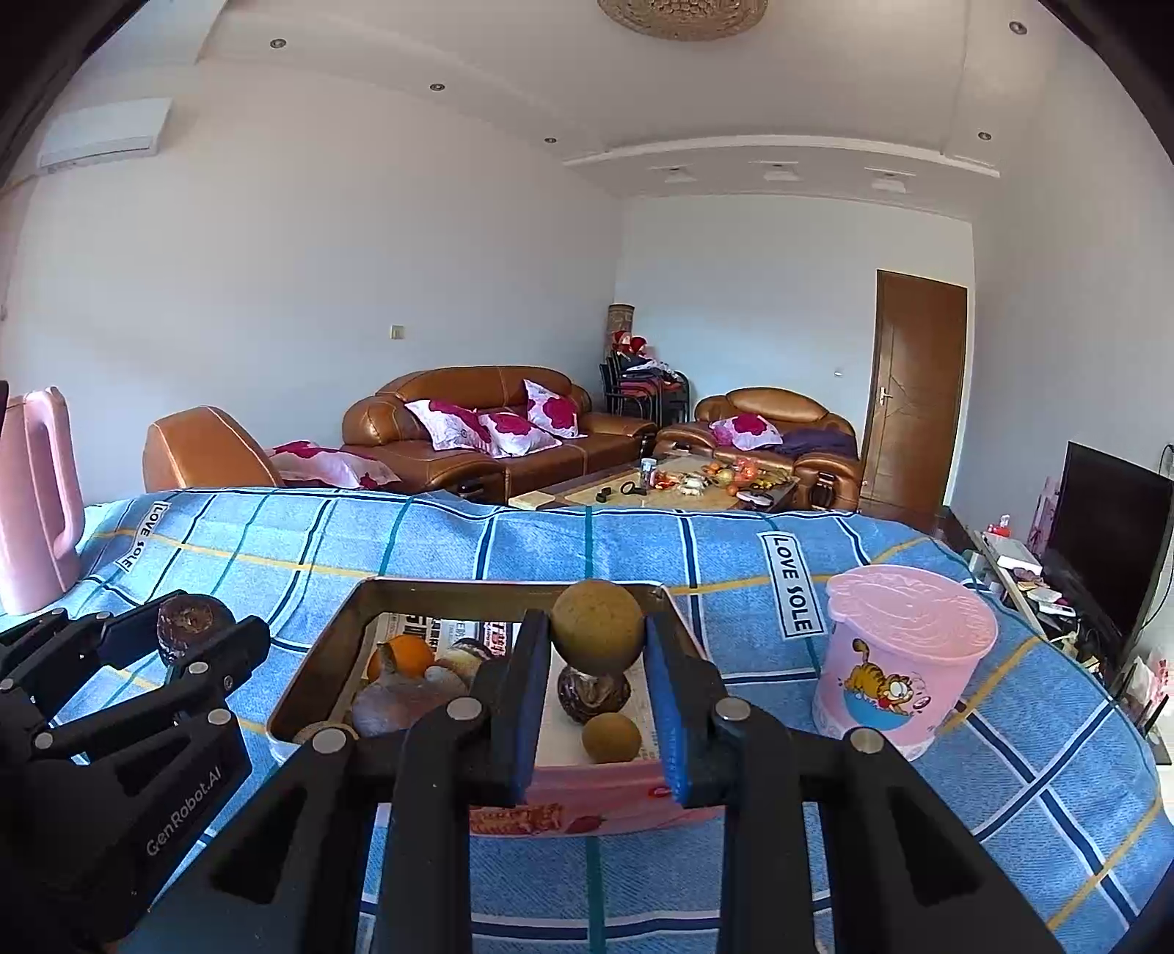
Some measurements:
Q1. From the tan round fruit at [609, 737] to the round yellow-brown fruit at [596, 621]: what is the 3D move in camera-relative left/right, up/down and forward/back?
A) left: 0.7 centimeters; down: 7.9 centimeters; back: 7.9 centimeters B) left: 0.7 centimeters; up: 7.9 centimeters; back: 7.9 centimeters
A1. B

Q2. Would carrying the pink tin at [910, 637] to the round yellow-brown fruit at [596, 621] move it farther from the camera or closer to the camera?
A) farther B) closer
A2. B

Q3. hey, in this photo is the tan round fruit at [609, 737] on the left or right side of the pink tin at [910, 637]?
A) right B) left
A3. B

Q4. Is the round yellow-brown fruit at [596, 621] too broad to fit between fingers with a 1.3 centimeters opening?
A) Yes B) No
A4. A

